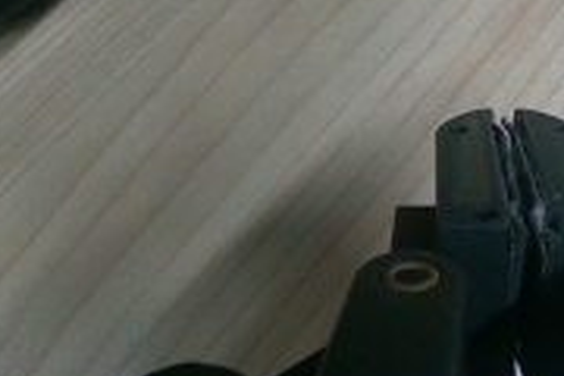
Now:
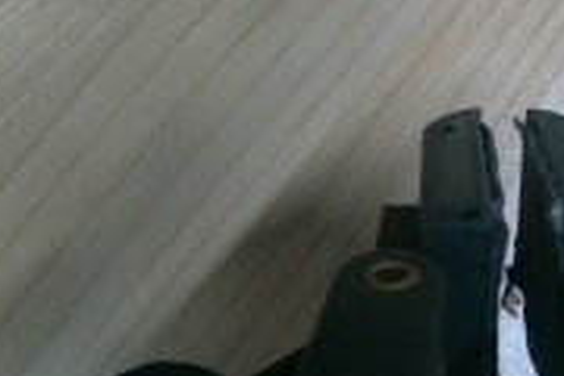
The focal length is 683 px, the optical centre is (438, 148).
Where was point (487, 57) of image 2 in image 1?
out of view
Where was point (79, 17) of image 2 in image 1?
out of view
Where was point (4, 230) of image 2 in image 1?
[122, 170]
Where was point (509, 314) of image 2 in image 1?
out of view
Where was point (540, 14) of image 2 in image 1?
out of view
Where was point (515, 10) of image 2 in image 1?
out of view
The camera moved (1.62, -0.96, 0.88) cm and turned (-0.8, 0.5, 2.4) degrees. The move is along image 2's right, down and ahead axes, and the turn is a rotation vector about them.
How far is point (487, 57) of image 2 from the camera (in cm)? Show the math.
Match in image 1: out of view, so can't triangulate
Depth ≈ 14.4 cm
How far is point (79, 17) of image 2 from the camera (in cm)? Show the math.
Match in image 1: out of view, so can't triangulate
Depth ≈ 13.2 cm
